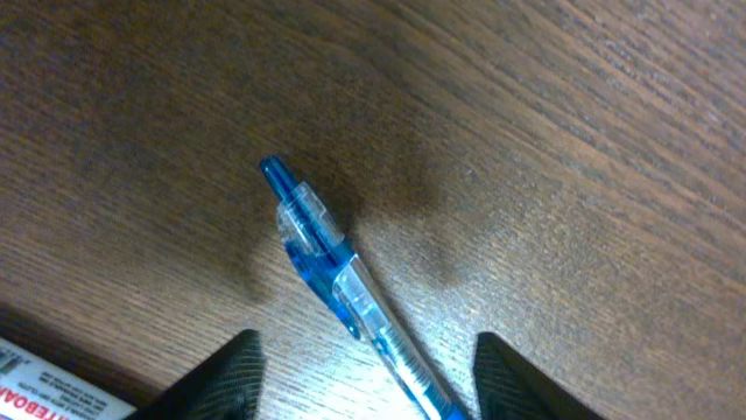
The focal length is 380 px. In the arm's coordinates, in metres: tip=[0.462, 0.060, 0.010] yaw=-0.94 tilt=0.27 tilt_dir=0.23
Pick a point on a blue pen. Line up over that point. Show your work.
Blue pen: pixel (324, 258)
Where the gripper would land: (365, 329)
Error right in the picture: about -0.010 m
Error up in the picture: about 0.021 m
Picture right, in the arm's axes = (cos(yaw), sin(yaw)) = (cos(-0.94), sin(-0.94)) = (0.590, -0.808)
Picture up, in the arm's axes = (-sin(yaw), cos(yaw)) = (0.808, 0.590)
Move = error right * picture right + error up * picture up = -0.010 * (0.590, -0.808) + 0.021 * (0.808, 0.590) = (0.011, 0.020) m
Goal = tip + move = (0.462, 0.060) + (0.011, 0.020) = (0.473, 0.080) m
Distance to move = sqrt(0.011^2 + 0.020^2) = 0.023 m
Already lined up (within 0.02 m)? 0.023 >= 0.02, so no
